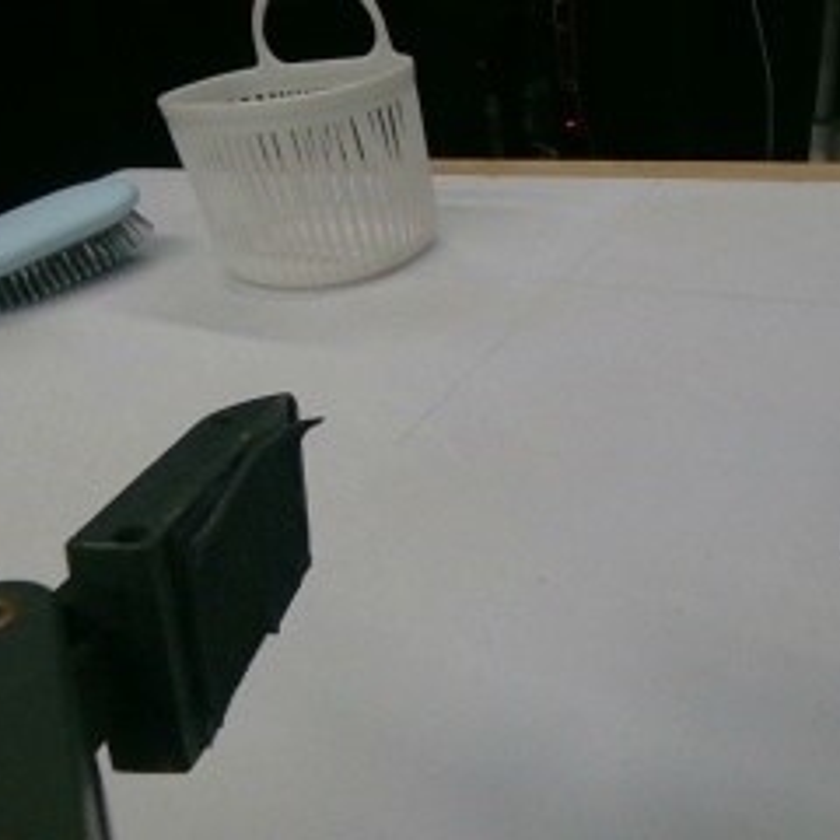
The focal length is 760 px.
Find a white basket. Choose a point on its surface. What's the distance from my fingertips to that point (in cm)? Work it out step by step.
Where the fingertips would meet: pixel (576, 464), depth ~ 11.2 cm
White basket: pixel (299, 134), depth ~ 34.1 cm
Forward = object depth - fingertip depth = 34.1 - 11.2 = 22.9 cm
Right of the fingertips ~ -10.6 cm
Down from the fingertips ~ -13.4 cm
Straight-line distance = sqrt(forward**2 + right**2 + down**2) = sqrt(22.9**2 + (-10.6)**2 + (-13.4)**2) = 28.6 cm
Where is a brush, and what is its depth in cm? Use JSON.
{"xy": [36, 253], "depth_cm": 42.4}
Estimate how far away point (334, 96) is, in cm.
33.6
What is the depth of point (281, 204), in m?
0.361
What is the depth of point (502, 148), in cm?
202.3
